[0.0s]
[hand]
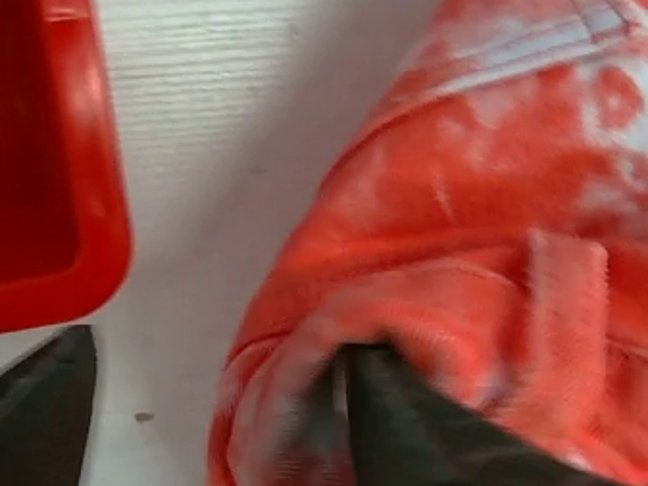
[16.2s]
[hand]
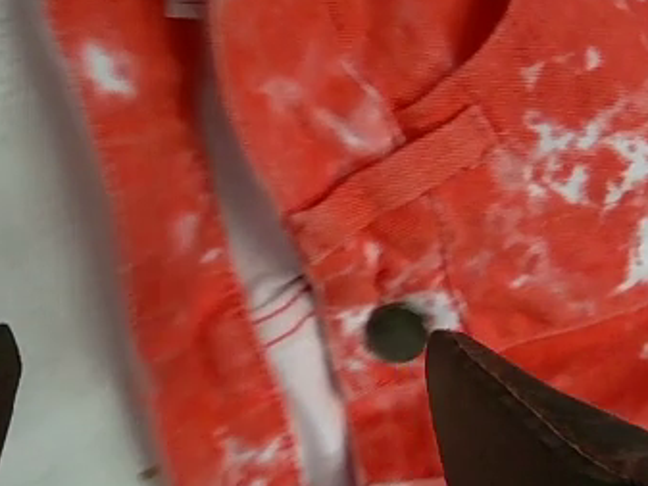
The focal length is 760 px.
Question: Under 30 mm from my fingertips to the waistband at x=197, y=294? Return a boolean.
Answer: False

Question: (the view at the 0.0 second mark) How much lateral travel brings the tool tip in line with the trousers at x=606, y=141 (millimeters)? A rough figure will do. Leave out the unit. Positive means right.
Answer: 96

